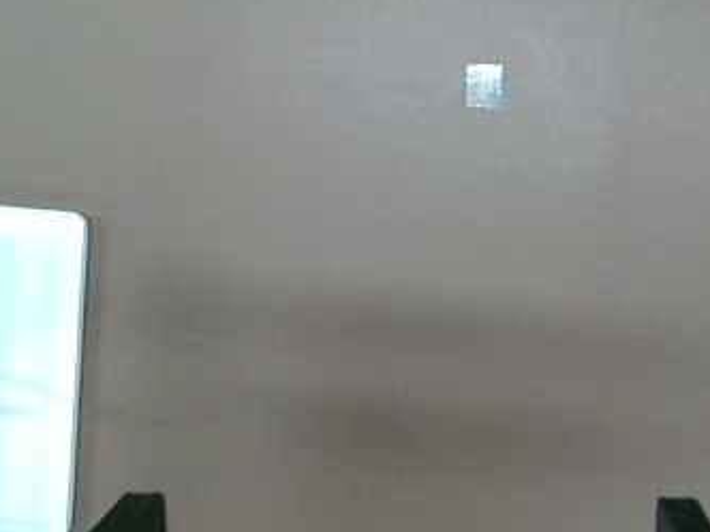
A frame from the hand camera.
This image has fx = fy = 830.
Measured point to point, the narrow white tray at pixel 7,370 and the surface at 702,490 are 51 centimetres apart.
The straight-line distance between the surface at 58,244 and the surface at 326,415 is 23 centimetres.
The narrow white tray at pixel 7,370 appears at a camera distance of 64 centimetres.
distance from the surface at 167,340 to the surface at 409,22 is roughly 29 centimetres
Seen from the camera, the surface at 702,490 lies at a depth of 59 centimetres.
